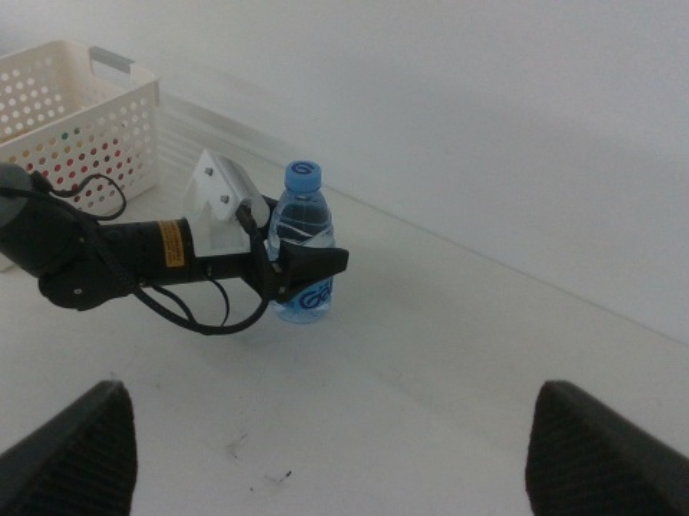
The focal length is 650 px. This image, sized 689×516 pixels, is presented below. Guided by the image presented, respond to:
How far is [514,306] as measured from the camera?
71.1 cm

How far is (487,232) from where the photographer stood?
2.449ft

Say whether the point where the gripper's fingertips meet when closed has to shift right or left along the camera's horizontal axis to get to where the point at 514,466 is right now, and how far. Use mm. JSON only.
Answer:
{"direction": "right", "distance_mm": 142}

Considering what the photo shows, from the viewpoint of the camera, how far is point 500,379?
62.3cm

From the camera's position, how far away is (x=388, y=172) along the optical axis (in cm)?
78.6

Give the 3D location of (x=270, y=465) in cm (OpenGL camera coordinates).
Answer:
(-5.9, -16.5, -51.3)

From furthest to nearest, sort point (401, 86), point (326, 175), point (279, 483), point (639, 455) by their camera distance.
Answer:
point (326, 175) > point (401, 86) > point (279, 483) > point (639, 455)

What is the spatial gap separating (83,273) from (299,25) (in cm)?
41.7

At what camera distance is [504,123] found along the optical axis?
669mm

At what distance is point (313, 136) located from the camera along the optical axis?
2.704ft

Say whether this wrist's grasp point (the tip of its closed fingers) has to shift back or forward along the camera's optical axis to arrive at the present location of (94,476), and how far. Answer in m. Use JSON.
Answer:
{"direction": "back", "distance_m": 0.024}

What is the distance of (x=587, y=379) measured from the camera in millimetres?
639

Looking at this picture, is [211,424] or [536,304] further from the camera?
[536,304]

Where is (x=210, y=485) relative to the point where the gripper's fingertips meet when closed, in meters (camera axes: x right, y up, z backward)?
(-0.100, -0.142, -0.373)

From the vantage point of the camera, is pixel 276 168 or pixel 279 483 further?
pixel 276 168

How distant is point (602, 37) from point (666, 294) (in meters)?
0.255

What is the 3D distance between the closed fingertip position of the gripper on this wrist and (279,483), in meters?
0.411

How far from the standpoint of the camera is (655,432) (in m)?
0.598

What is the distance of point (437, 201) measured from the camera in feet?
2.511

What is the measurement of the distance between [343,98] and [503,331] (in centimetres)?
32.2

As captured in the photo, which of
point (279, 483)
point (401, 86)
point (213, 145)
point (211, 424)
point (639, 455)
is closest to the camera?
point (639, 455)

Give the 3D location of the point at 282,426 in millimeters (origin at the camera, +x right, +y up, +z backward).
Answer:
(-53, -142, -544)

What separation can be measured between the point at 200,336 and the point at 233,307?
0.051m

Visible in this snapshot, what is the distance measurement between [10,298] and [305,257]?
0.307m

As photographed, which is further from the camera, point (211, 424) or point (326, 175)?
point (326, 175)

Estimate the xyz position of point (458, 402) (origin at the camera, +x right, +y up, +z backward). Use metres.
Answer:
(0.102, -0.129, -0.594)
